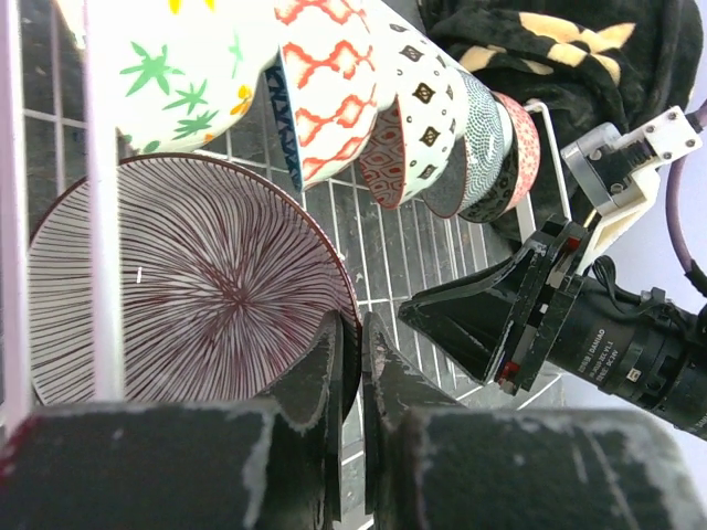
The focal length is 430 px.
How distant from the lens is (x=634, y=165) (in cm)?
20.3

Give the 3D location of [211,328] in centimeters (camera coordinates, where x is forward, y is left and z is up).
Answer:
(17.8, 6.2, -2.7)

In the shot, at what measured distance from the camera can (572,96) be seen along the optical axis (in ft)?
1.579

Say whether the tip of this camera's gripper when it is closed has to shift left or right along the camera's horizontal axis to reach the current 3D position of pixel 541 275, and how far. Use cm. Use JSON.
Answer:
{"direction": "right", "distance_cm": 9.9}

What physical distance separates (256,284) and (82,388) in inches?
2.93

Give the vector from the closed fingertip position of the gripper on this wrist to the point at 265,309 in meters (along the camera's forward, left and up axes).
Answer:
(0.026, 0.036, 0.001)

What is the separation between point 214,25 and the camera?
0.128 m

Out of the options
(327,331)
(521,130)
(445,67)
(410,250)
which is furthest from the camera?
(410,250)

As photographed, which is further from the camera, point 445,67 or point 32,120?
point 445,67

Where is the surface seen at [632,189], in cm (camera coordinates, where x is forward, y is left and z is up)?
(20.6, -13.1, 3.6)

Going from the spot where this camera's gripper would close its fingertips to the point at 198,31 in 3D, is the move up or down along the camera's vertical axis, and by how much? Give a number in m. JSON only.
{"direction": "up", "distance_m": 0.088}

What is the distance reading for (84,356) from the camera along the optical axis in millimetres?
161

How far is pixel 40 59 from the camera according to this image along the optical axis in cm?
20.3

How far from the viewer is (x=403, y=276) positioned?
1.381 feet

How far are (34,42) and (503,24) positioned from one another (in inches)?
18.31

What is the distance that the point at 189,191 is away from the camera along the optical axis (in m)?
0.153

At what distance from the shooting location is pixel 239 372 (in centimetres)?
17.6

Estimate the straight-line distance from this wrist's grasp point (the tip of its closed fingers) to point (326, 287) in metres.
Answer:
0.016

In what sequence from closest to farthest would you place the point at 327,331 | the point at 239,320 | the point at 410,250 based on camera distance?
the point at 327,331
the point at 239,320
the point at 410,250

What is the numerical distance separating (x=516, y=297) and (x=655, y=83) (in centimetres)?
42.2

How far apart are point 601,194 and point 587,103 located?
33.7cm

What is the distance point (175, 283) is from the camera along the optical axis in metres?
0.173

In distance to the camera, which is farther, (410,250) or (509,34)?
(509,34)

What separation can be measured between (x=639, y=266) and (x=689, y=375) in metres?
0.561

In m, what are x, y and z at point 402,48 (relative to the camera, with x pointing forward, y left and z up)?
(0.208, -0.020, 0.105)

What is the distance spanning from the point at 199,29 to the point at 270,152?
7.33 inches

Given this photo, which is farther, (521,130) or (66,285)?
(521,130)
